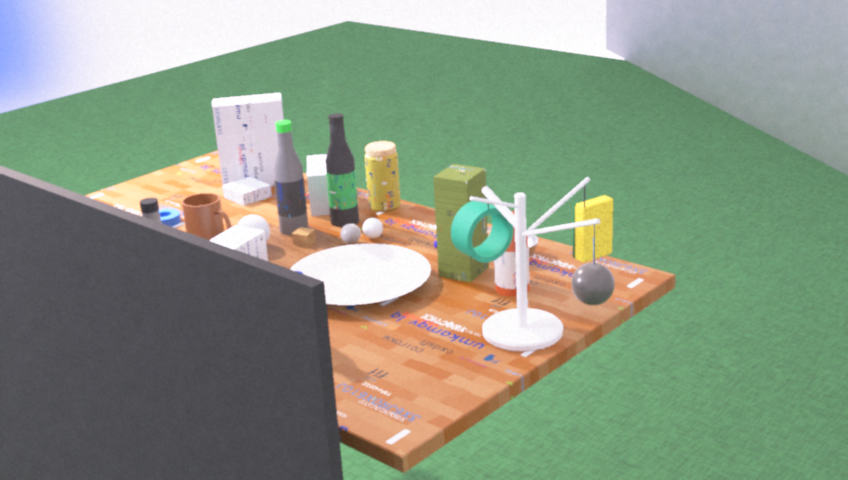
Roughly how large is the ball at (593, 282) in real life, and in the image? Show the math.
Real size ≈ 6.1 cm
Opposite edges: (578, 299), (607, 269)
Size in the image = sqrt((607 - 578)^2 + (299 - 269)^2) = 42 px
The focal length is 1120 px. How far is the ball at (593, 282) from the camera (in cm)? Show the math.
Depth = focal length * real size / size in the image = 1120 * 6.1 / 42 = 162.7 cm
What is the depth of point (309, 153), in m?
5.483
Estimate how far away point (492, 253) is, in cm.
186.8
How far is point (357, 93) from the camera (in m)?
6.462
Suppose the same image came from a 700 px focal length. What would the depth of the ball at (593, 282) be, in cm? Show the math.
Depth = focal length * real size / size in the image = 700 * 6.1 / 42 = 101.7 cm
